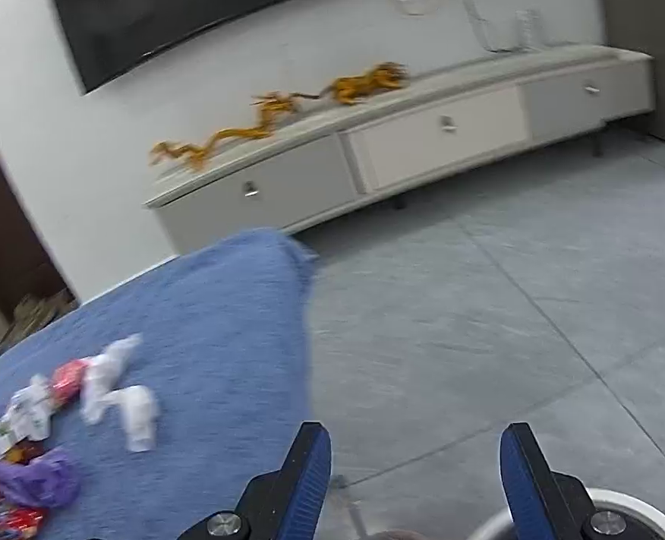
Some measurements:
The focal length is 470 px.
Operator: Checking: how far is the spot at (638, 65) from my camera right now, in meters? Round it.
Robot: The spot at (638, 65) sits about 1.33 m away.
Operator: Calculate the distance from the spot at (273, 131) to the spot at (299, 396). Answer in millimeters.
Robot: The distance is about 1232 mm.
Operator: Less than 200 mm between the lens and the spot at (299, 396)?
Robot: No.
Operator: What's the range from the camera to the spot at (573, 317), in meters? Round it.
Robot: Looks like 0.91 m.
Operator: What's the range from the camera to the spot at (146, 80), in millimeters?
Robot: Looks like 1443 mm.
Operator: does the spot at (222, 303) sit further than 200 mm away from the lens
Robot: Yes.
